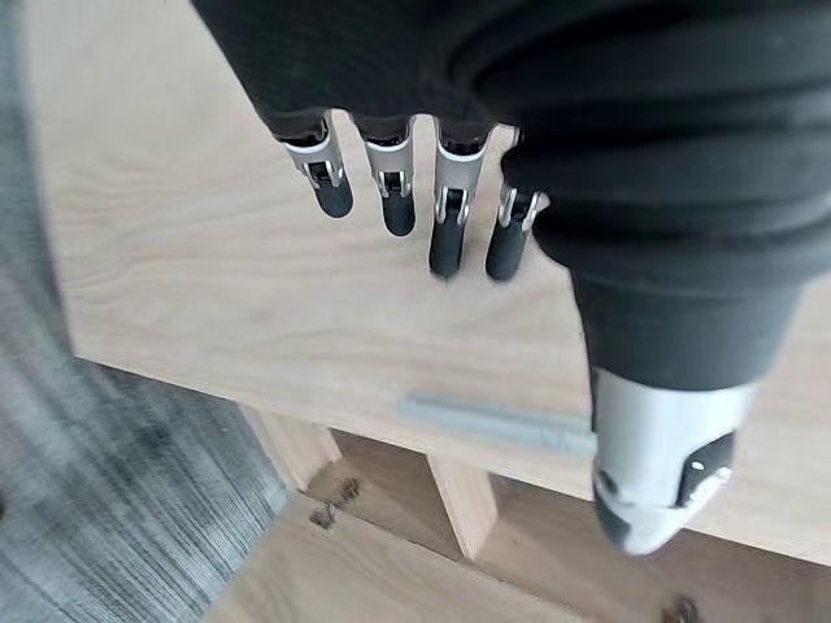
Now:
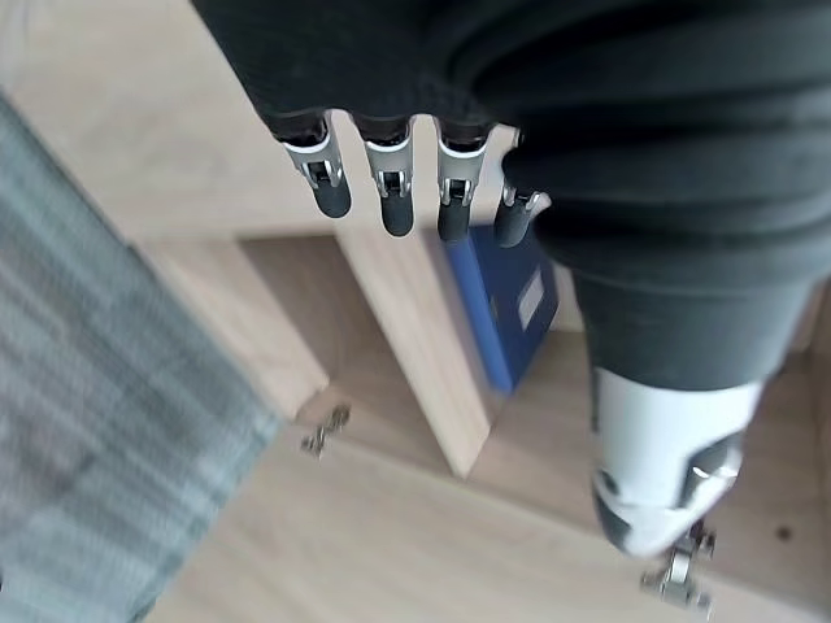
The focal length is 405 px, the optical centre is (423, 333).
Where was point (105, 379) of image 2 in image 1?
[139, 443]
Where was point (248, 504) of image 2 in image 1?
[253, 578]
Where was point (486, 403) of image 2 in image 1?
[494, 485]
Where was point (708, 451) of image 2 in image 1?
on the gripper
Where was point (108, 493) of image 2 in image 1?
[121, 558]
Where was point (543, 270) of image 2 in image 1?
hidden
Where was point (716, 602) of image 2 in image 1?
out of view
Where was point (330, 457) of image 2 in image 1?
[339, 532]
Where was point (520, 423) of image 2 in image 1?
[526, 507]
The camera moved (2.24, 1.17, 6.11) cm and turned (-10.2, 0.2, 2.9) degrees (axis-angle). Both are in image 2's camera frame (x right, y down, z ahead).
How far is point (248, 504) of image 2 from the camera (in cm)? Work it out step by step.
Same point in image 1: (253, 578)
Lens distortion: small
Corrected for the turn = (253, 578) rotated by (10.2, -0.2, -2.9) degrees = (276, 496)
Parallax in x = 276 - 248 = 28 px
Pixels from centre = 276 - 423 = -147 px
Depth = (focal length × move right - pixels from centre × move ahead) / parallax = (405 × 2.24 - (-147) × 6.11) / 28 = (907.2 - (-898.17)) / 28 = 1805.37 / 28 = 64.5 cm
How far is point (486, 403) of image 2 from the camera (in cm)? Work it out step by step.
Same point in image 1: (494, 485)
Lens distortion: small
Corrected for the turn = (494, 485) rotated by (10.2, -0.2, -2.9) degrees = (495, 404)
Parallax in x = 495 - 486 = 9 px, too small to triangulate
Depth ≈ 56.8 cm
